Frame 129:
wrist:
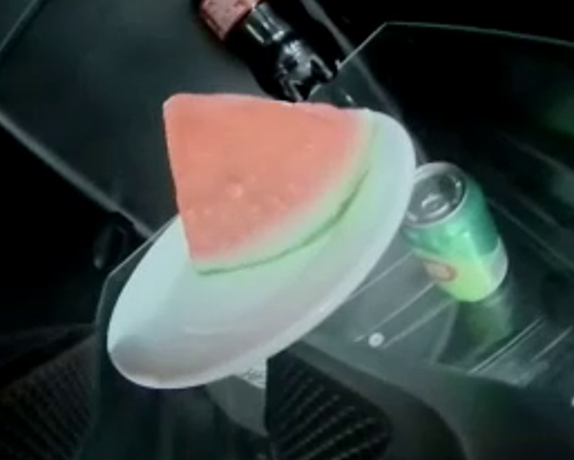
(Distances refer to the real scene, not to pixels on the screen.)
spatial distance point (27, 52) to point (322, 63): 23.3 cm
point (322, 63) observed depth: 20.4 cm
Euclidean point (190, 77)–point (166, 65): 2.2 cm
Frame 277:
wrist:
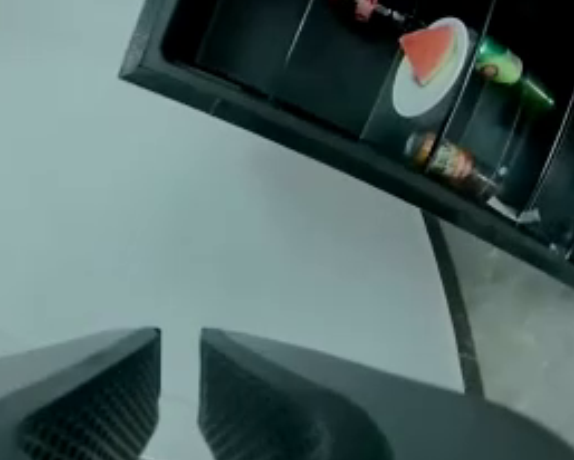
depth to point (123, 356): 7.9 cm
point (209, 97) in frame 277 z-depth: 31.7 cm
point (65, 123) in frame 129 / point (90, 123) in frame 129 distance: 2.3 cm
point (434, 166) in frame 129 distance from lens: 23.5 cm
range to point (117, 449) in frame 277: 8.0 cm
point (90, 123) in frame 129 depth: 24.2 cm
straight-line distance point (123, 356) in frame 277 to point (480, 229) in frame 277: 45.7 cm
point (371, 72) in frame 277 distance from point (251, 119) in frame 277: 36.2 cm
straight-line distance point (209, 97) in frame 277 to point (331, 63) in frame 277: 34.4 cm
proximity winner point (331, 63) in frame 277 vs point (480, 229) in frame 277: point (480, 229) in frame 277
